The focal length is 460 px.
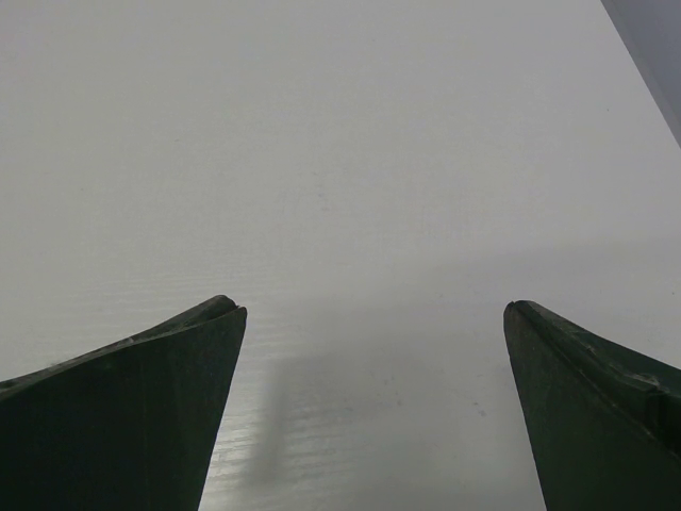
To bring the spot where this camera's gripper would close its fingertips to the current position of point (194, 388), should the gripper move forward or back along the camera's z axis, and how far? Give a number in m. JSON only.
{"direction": "back", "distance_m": 0.033}

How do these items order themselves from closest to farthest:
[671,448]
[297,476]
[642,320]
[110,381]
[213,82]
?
[671,448] → [110,381] → [297,476] → [642,320] → [213,82]

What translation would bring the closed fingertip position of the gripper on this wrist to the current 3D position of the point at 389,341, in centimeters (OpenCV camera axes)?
(1.2, 2.0, 5.4)

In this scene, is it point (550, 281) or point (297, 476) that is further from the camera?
point (550, 281)

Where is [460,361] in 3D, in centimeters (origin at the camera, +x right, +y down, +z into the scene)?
(5.3, 4.7, 19.9)

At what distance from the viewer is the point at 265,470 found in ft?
0.59

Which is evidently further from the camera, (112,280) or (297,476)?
(112,280)

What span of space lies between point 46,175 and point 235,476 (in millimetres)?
181

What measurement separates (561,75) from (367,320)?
211 mm

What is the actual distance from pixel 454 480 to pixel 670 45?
1.067 ft

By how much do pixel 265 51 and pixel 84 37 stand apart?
0.11 m

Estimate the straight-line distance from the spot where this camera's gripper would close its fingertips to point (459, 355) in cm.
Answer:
7.1

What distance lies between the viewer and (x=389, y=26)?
306 mm

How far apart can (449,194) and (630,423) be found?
0.18 meters

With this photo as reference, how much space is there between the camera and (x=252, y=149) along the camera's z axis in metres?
0.26

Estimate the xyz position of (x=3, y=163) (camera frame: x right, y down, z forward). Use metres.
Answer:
(-0.174, -0.048, 0.251)

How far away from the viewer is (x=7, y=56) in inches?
11.42

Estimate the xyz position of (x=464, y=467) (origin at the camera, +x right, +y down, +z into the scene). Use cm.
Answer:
(4.9, 8.4, 17.8)

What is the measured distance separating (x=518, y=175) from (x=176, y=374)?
20.7cm

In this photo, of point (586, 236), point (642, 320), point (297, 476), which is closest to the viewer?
point (297, 476)

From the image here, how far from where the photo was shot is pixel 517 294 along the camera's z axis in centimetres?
21.3

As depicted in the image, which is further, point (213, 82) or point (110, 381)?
point (213, 82)

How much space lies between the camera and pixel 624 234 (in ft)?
0.75

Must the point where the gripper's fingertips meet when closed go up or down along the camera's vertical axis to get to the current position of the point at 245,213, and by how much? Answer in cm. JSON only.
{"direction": "up", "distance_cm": 3.9}

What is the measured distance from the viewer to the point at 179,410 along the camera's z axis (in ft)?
0.36

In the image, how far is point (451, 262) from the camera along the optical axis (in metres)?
0.22

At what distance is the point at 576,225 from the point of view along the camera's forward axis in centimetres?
23.1
